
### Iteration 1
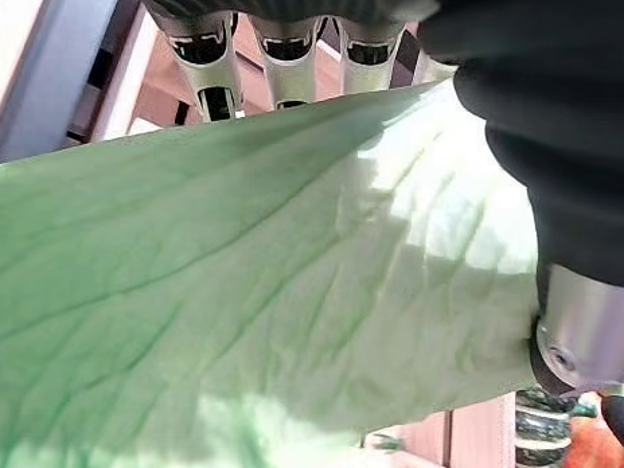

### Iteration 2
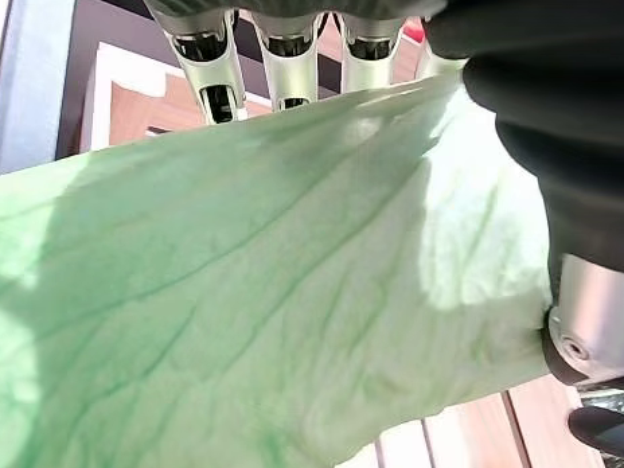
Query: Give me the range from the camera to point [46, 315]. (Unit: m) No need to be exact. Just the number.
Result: 0.12
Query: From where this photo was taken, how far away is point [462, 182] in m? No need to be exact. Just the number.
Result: 0.14
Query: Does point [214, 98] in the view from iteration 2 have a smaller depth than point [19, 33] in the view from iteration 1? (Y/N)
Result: Y
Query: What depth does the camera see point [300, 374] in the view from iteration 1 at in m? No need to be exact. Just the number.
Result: 0.11
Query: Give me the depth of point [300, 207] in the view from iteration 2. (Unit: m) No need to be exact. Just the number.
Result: 0.14
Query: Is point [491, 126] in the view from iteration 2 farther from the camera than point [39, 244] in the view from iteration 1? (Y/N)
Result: Y
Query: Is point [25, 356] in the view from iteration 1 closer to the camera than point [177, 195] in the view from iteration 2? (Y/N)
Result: Y
